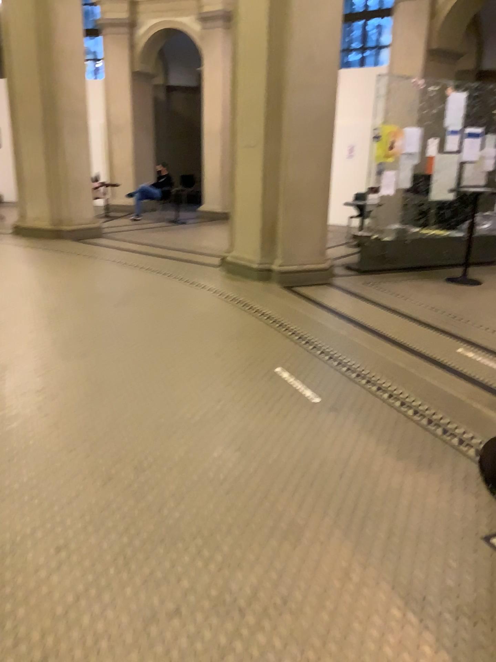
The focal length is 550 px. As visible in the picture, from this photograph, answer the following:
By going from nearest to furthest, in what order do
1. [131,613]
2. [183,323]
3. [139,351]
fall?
[131,613] < [139,351] < [183,323]

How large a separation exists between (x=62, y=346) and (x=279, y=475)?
89.3 inches

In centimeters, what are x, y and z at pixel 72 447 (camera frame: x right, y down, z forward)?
(-90, 63, 283)

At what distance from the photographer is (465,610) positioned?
6.21 feet

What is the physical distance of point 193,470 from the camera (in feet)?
8.70

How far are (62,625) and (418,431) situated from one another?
2.07m

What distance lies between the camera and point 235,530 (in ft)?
7.37

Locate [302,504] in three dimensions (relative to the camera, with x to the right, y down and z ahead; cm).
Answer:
(24, 79, 242)

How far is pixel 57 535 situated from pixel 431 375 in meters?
2.71

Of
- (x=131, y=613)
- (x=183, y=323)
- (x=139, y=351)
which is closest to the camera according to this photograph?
(x=131, y=613)

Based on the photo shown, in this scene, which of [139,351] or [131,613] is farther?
[139,351]

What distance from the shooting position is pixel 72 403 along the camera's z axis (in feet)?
10.8

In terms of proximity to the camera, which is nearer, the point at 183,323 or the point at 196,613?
the point at 196,613

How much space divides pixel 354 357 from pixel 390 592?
7.66 ft

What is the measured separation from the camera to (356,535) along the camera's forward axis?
2238 mm

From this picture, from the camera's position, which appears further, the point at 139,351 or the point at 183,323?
the point at 183,323

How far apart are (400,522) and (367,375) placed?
161 centimetres

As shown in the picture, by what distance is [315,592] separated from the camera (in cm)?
195

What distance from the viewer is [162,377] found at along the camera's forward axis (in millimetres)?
3711

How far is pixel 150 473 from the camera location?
2621 millimetres

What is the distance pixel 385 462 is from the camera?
2766 millimetres

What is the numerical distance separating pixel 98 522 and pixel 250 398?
1.39 m

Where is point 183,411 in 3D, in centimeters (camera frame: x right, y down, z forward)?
(-38, 52, 326)
